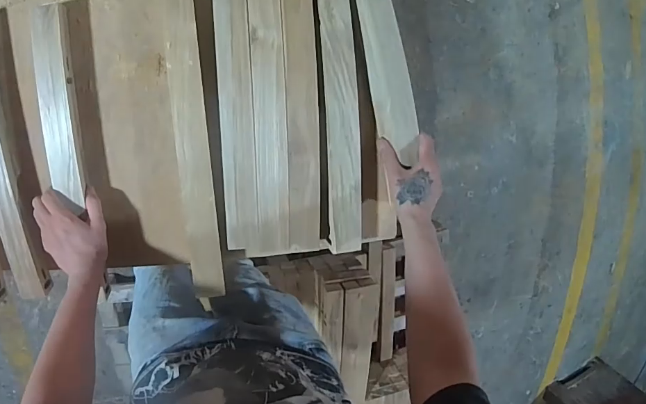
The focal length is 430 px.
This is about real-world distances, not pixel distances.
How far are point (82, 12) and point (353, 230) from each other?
51.3cm

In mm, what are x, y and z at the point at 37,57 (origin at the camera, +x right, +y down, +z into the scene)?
(-379, -191, 458)

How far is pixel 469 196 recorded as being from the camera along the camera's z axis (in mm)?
1536

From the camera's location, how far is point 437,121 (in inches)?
55.75

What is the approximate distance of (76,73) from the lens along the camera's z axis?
1.697 ft

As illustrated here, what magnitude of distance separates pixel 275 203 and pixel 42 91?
36.4cm

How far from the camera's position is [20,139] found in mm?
511

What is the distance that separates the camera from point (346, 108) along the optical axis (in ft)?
1.953

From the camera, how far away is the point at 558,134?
160.6 cm

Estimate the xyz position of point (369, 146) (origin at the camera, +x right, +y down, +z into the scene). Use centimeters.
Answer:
(7.1, -8.2, 64.3)

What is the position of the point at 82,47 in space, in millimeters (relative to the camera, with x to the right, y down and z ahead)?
(-337, -217, 509)

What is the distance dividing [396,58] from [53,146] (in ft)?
1.660

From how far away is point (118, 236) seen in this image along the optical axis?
605mm

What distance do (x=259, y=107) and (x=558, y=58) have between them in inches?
59.38

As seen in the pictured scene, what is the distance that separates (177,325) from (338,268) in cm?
64.1

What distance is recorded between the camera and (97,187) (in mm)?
567

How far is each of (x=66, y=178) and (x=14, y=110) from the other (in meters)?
0.141

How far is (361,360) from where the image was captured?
47.70 inches
